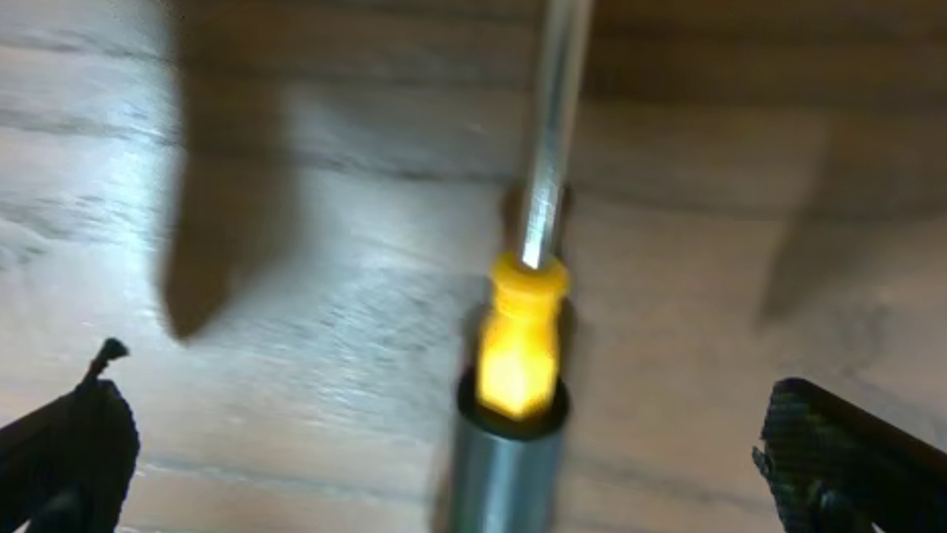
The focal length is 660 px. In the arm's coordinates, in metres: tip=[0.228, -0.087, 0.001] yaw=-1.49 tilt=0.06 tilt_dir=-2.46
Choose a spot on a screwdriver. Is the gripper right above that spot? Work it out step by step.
Screwdriver: pixel (514, 398)
Spot straight below the gripper: (439, 391)
Offset right in the image ≈ 0.010 m
Offset up in the image ≈ 0.004 m
Image right, in the arm's axes = (cos(yaw), sin(yaw)) = (cos(-1.49), sin(-1.49)) = (0.081, -0.997)
Image up, in the arm's axes = (-sin(yaw), cos(yaw)) = (0.997, 0.081)
Move = offset right · image right + offset up · image up = 0.010 · (0.081, -0.997) + 0.004 · (0.997, 0.081) = (0.005, -0.010) m
Goal = tip + move = (0.228, -0.087) + (0.005, -0.010) = (0.233, -0.097) m
Length of the move = √(0.005² + (-0.010)²) = 0.011 m
Lined up (within 0.02 m)? 0.011 < 0.02, so yes
